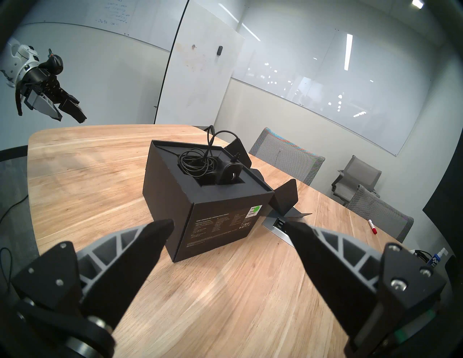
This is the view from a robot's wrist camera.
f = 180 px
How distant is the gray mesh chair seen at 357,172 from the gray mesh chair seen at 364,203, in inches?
The distance is about 60.5 inches.

